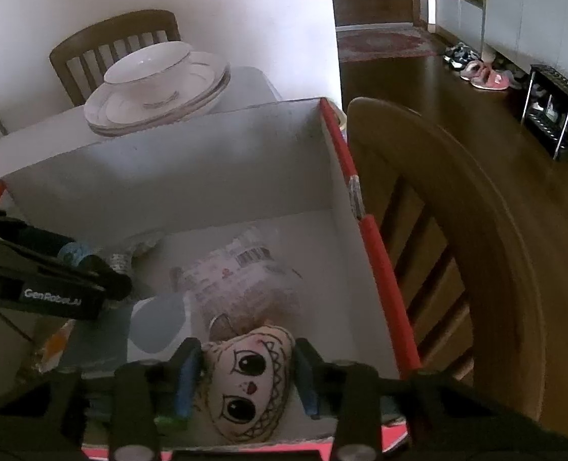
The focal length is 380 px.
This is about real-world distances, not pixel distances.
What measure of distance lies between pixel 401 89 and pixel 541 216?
1.078 meters

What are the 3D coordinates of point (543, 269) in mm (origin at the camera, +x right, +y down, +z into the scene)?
(915, 115, 1088)

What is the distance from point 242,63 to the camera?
1.207m

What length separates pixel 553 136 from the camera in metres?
1.436

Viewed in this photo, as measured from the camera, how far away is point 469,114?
1.741 meters

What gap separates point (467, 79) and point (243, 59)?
150.0cm

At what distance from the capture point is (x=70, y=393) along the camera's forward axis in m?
0.069

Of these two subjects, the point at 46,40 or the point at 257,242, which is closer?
the point at 257,242

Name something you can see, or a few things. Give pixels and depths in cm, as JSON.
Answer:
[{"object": "wooden chair", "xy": [482, 236], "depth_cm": 27.1}]

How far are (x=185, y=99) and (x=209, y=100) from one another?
4.2 centimetres

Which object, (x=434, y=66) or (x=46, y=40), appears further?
(x=434, y=66)

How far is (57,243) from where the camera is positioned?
24.7 centimetres

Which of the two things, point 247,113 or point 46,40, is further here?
point 46,40

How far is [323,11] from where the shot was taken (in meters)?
1.104

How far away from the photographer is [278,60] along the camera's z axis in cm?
121.9

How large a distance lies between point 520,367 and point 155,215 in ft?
0.995

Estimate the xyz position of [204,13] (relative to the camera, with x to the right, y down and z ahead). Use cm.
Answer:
(-23.5, -70.2, 105.0)

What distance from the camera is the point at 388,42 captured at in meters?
2.408
